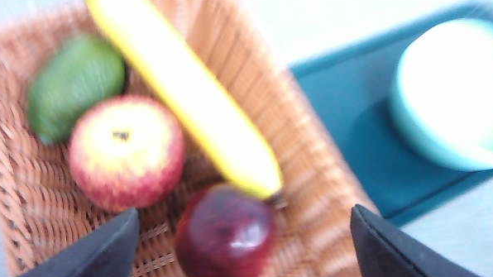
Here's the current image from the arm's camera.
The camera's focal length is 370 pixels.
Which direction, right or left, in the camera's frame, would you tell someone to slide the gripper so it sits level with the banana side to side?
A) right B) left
B
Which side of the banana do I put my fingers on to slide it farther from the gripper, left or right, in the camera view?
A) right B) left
A
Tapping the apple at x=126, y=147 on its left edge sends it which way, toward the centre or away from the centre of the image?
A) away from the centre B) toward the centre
B
